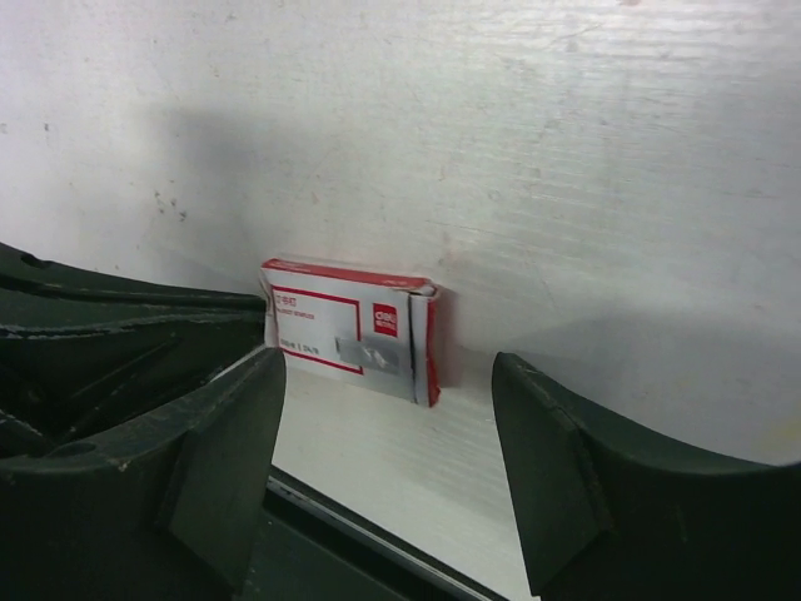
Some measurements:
- I need to line up with the box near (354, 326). How far sideways? Round it. Spell it out.
- Left by one centimetre.
